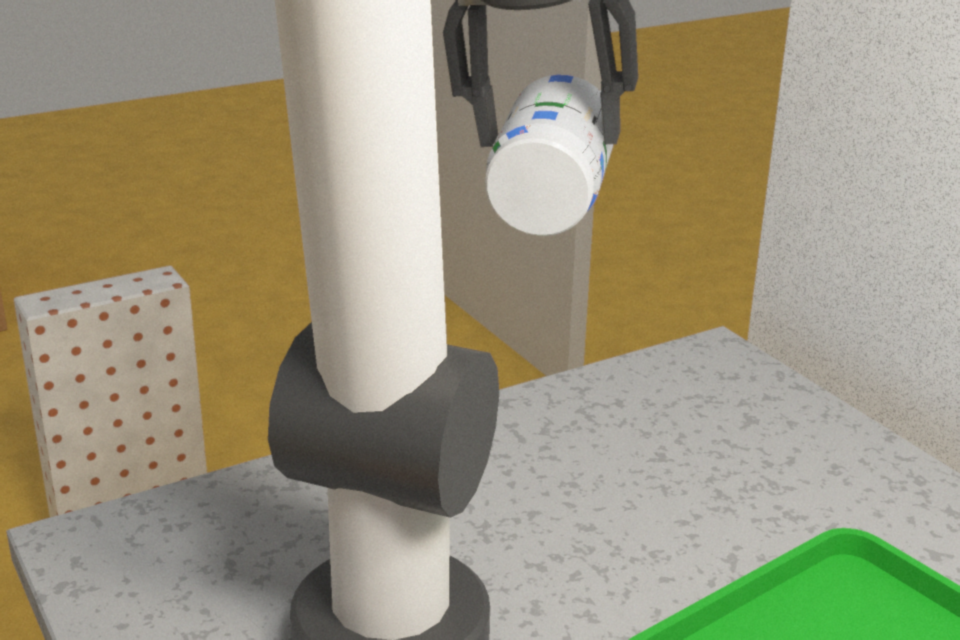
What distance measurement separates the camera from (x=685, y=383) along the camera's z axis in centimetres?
111.9

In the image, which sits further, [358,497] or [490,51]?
[490,51]

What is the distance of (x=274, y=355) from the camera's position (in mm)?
3107

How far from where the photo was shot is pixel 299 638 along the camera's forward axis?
773 mm

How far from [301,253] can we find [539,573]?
2838 millimetres

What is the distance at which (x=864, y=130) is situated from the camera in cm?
107.0

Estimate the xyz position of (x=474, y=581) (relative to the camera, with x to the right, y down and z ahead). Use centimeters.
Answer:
(-0.4, 16.7, 81.8)

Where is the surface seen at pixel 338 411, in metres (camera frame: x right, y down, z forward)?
(-0.077, 0.050, 0.697)

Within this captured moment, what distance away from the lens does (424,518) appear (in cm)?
73.8

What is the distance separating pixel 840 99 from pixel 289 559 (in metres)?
0.596

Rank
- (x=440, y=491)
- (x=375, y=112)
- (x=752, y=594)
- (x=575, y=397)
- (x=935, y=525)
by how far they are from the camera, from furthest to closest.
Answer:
(x=575, y=397) → (x=935, y=525) → (x=752, y=594) → (x=440, y=491) → (x=375, y=112)

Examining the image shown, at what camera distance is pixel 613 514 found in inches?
37.19

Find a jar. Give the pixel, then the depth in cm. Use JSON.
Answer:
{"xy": [548, 156], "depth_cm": 89.2}

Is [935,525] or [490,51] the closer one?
[935,525]

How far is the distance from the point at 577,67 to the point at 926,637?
1.956 meters

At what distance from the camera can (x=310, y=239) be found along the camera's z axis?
0.650m

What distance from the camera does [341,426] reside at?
2.286 ft

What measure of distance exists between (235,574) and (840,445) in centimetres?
49.1
